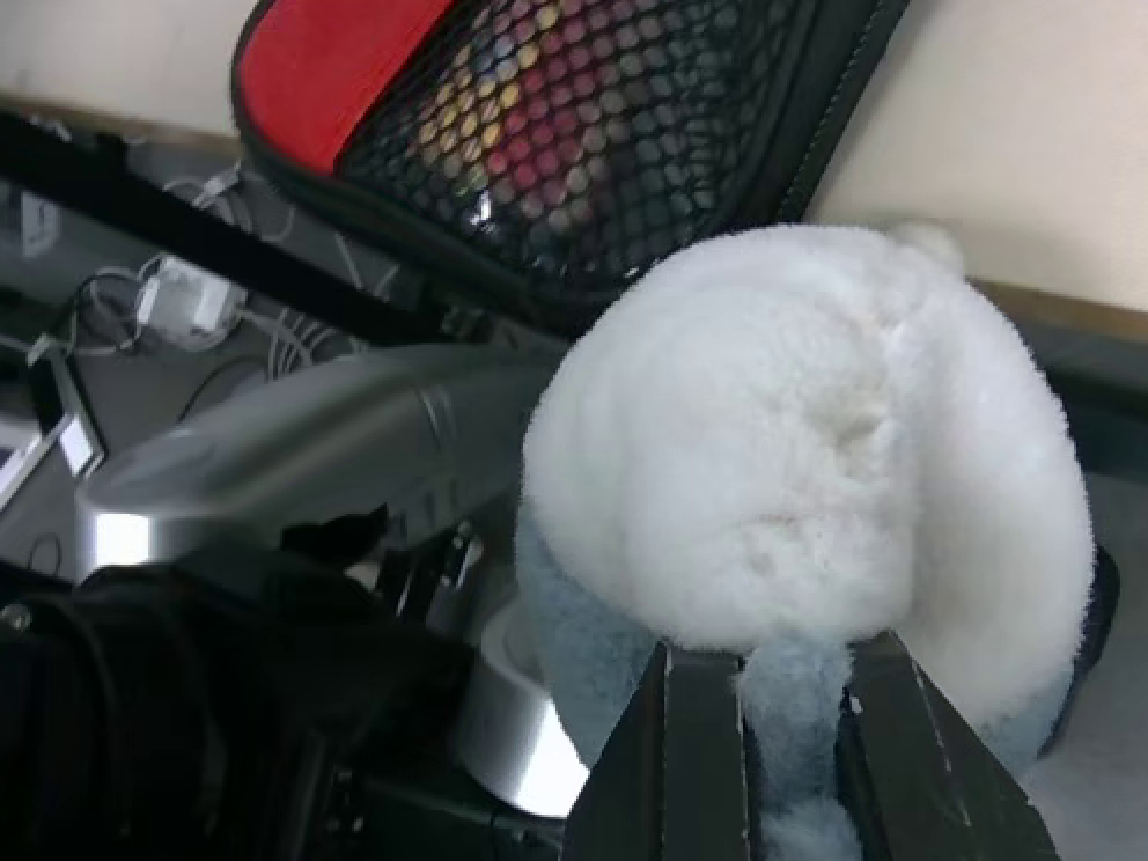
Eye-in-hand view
Q1. Teleop here, how wide is the fluffy white toy at <801, 436> so I can set the jaws?
A1. 6.6 cm

Q2. Depth estimate for the fluffy white toy at <801, 436>, please.
A2. 8.7 cm

